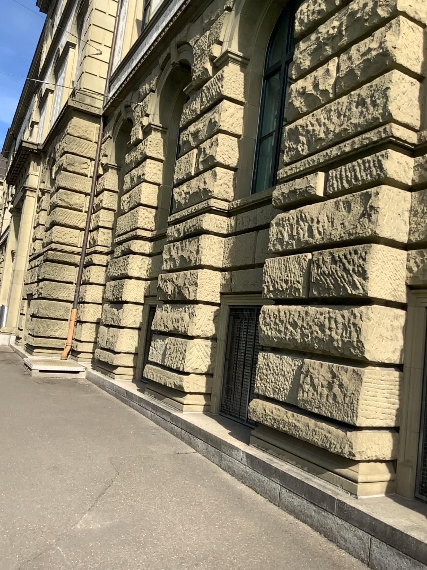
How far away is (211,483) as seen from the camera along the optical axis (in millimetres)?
4422

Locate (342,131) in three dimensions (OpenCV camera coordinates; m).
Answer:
(1.25, -1.42, 4.55)

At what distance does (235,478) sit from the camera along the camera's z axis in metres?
4.55

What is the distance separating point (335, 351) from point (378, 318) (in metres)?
0.46

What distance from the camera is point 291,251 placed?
4824 mm

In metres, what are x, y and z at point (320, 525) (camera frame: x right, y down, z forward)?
(0.84, 1.93, 3.70)

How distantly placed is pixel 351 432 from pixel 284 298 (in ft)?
4.88

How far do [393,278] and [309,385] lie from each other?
1204mm

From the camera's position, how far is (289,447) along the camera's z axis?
454 centimetres

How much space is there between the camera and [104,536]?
3.29 m

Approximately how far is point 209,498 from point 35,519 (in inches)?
57.2

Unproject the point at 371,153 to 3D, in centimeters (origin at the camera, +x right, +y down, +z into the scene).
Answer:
(142, -112, 424)

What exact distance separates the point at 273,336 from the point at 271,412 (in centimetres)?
76

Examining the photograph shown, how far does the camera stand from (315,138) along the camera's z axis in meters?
4.89

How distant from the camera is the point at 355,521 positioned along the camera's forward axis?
345 centimetres

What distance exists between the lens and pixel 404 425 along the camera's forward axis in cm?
383

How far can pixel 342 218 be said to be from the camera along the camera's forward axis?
4.29 meters
